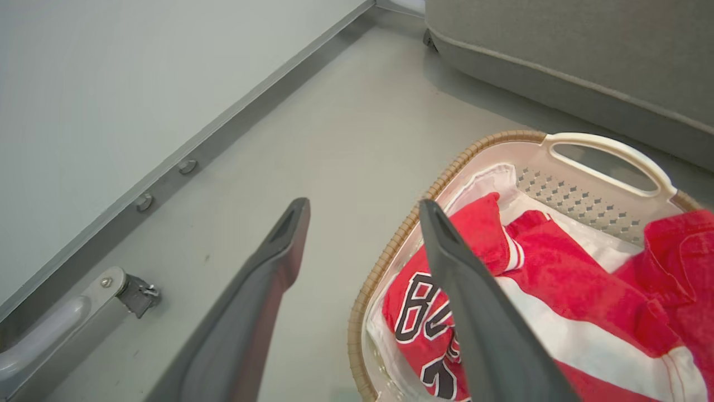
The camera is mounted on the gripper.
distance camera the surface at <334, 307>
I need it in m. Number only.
0.35

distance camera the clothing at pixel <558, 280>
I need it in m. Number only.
0.22

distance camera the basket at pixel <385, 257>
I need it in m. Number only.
0.22

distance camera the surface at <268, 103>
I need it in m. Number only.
0.55

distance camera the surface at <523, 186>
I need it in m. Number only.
0.31

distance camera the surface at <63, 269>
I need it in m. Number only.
0.42

